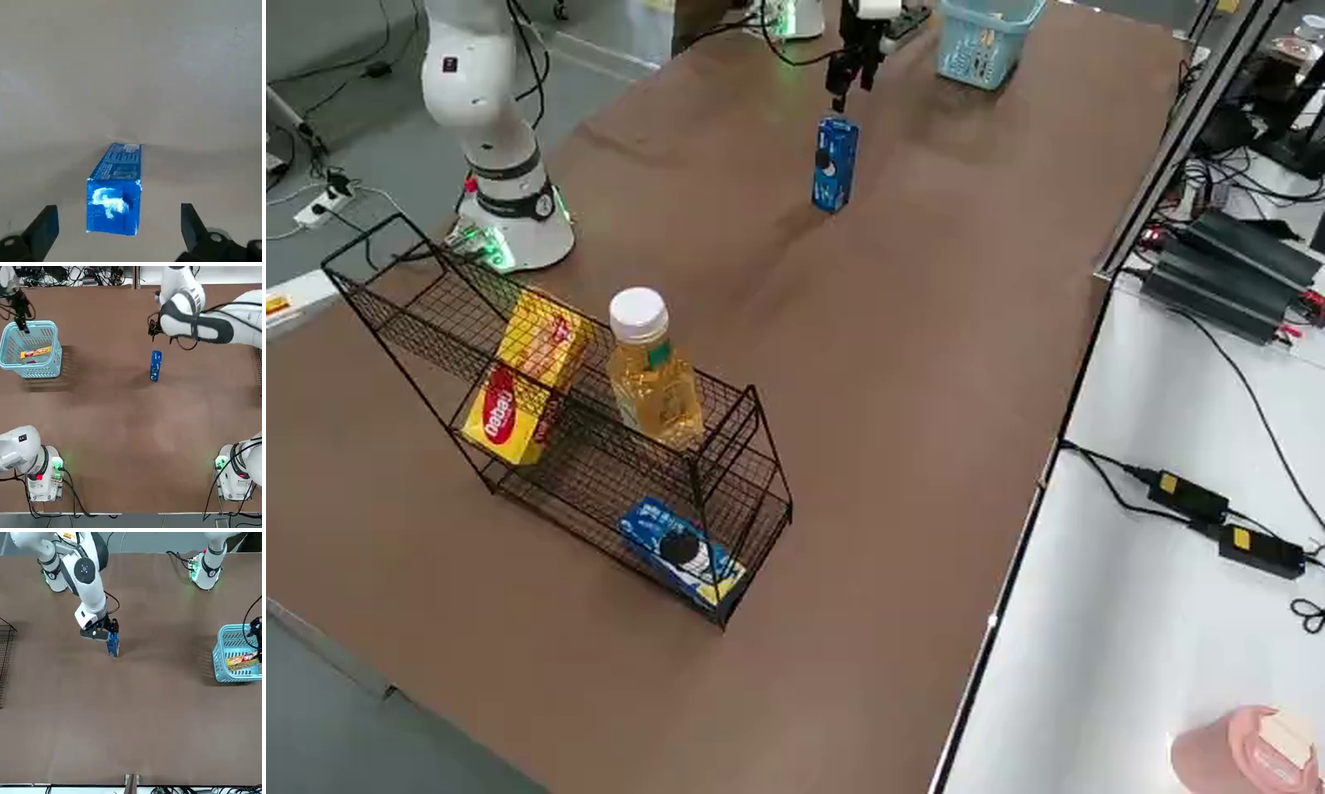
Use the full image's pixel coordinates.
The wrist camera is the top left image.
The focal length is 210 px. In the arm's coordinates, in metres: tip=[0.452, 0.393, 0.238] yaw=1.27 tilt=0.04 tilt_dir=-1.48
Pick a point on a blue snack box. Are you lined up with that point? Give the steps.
Blue snack box: at (115, 190)
Where the gripper would land: (127, 171)
Offset right in the image ≈ -0.012 m
Offset up in the image ≈ -0.012 m
Image right, in the arm's axes = (cos(yaw), sin(yaw)) = (cos(1.27), sin(1.27)) = (0.296, 0.955)
Image up, in the arm's axes = (-sin(yaw), cos(yaw)) = (-0.955, 0.296)
Move = offset right · image right + offset up · image up = -0.012 · (0.296, 0.955) + (-0.012) · (-0.955, 0.296) = (0.008, -0.015) m
New position = tip + move = (0.452, 0.393) + (0.008, -0.015) = (0.460, 0.378) m
Length of the move = √(0.008² + (-0.015)²) = 0.017 m
Lined up (within 0.02 m)? 0.017 < 0.02, so yes
